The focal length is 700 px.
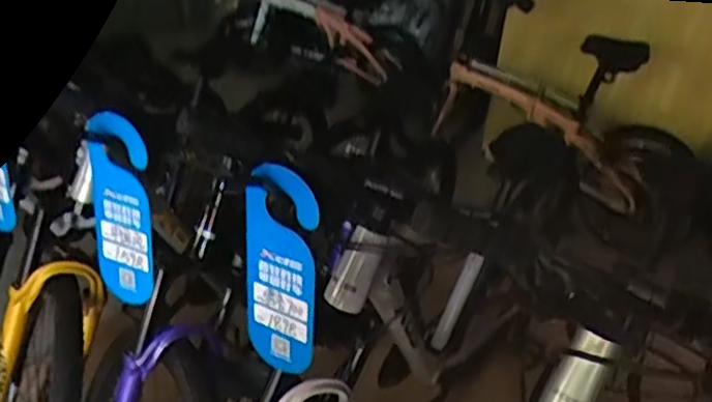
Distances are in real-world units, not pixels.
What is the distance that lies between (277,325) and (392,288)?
0.914ft

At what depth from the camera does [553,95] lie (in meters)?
2.51

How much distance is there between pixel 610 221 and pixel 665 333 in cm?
201.9

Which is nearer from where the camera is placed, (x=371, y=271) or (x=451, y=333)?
(x=371, y=271)

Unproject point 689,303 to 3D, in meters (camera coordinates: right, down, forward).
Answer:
(0.350, 0.107, 0.736)

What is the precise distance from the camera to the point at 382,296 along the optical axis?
109.9 centimetres

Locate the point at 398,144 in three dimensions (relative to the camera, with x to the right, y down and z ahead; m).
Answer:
(0.168, -0.221, 2.748)

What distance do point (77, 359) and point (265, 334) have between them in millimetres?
422

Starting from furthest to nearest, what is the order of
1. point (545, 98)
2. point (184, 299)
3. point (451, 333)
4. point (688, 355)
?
1. point (545, 98)
2. point (184, 299)
3. point (451, 333)
4. point (688, 355)

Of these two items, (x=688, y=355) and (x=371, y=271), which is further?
(x=371, y=271)

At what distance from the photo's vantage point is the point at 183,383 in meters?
1.05

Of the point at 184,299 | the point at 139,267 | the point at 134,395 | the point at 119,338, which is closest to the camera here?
the point at 139,267

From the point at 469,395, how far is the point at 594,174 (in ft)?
4.04

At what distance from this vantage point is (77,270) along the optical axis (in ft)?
3.99

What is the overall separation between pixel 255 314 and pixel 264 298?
29 millimetres

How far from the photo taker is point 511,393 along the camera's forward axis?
1591mm

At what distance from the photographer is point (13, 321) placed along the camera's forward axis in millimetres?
1204

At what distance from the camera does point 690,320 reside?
73.3cm

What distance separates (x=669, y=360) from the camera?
26.48 inches

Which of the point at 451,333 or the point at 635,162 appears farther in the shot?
the point at 635,162

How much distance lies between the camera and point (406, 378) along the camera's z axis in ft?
5.31

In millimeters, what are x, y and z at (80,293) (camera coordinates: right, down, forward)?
(-484, 163, 1230)

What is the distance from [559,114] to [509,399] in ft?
4.41
